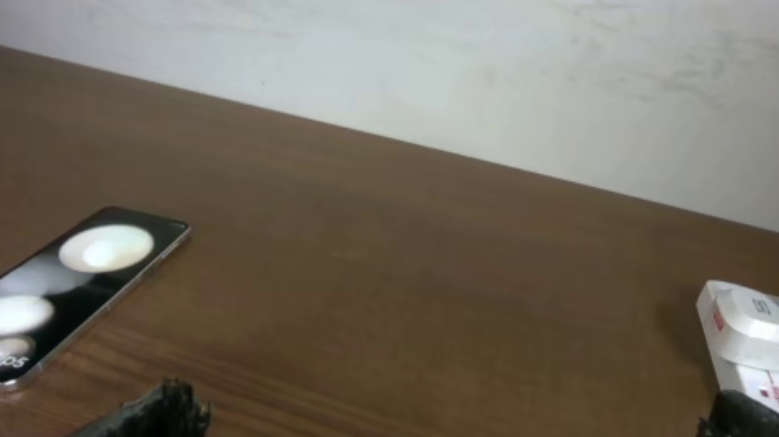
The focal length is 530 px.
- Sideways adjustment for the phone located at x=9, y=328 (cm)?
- 25.1 cm left
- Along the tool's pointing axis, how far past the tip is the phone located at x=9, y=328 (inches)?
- 6.6 in
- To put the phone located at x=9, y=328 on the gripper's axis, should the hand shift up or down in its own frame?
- down
